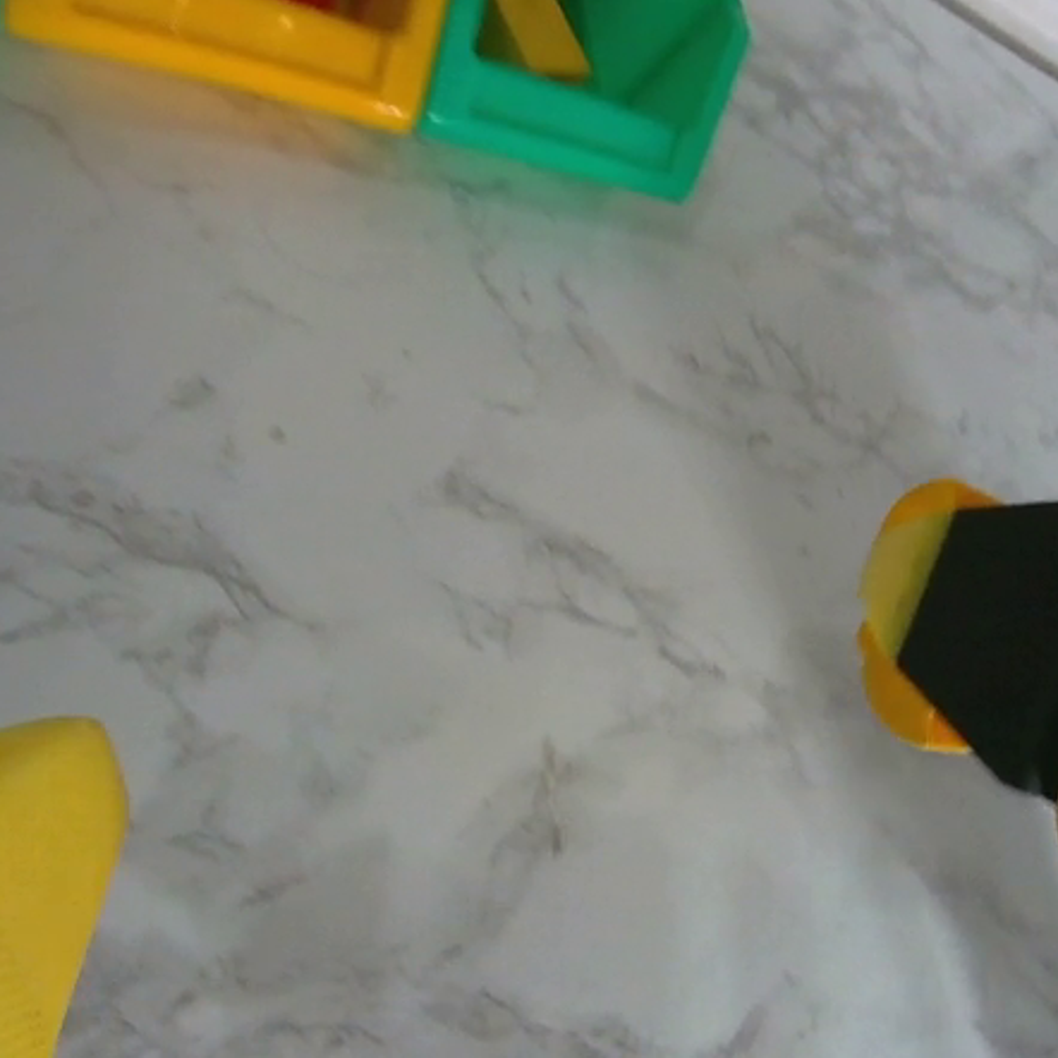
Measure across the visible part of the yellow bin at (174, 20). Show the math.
Real span ~ 12.4 cm
Edge pixels: (5, 20), (441, 20)
Span in pixels = 441 - 5 = 436 px
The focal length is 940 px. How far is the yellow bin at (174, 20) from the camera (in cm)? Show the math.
Depth = focal length * real span / span in pixels = 940 * 12.4 / 436 = 26.7 cm
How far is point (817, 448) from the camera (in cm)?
41.8
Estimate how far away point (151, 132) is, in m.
0.298
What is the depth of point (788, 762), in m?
0.346
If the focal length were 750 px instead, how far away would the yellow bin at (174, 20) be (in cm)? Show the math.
Depth = focal length * real span / span in pixels = 750 * 12.4 / 436 = 21.3 cm
